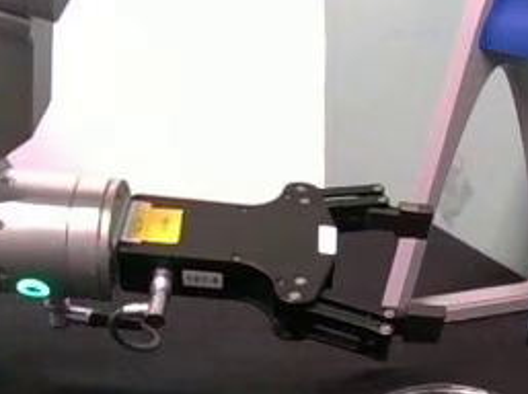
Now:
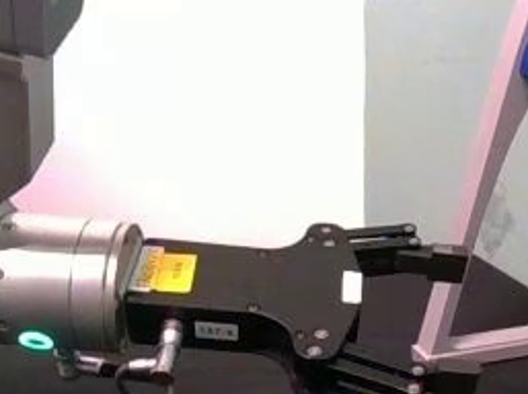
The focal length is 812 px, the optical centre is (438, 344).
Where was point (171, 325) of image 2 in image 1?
[161, 273]
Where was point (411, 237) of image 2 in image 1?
[380, 196]
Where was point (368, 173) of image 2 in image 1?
[329, 146]
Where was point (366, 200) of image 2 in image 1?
[327, 172]
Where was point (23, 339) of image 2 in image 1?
[21, 286]
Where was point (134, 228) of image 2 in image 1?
[123, 185]
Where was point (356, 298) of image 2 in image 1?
[331, 250]
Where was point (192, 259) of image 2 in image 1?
[178, 214]
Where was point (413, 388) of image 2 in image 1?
[385, 329]
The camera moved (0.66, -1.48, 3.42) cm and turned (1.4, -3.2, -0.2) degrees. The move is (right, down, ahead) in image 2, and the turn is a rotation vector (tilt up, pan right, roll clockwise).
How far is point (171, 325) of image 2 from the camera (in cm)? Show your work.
In image 1: (161, 273)
Lens distortion: small
Without the rotation = (161, 273) rotated by (-1.4, 3.2, 0.2) degrees = (211, 293)
Shift in x = 211 - 171 = 40 px
Pixels from centre = 211 - 438 = -227 px
Depth = (focal length · move right - pixels from centre · move ahead) / shift = (812 · 0.66 - (-227) · 3.42) / 40 = (535.92 - (-776.34)) / 40 = 1312.26 / 40 = 32.8 cm
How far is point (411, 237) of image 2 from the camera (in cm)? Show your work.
In image 1: (380, 196)
Lens distortion: small
Without the rotation = (380, 196) rotated by (-1.4, 3.2, 0.2) degrees = (426, 217)
Shift in y = 217 - 237 = -20 px
Pixels from centre = 217 - 344 = -127 px
Depth = (focal length · move down - pixels from centre · move ahead) / shift = (812 · (-1.48) - (-127) · 3.42) / (-20) = (-1201.76 - (-434.34)) / (-20) = -767.42 / (-20) = 38.4 cm
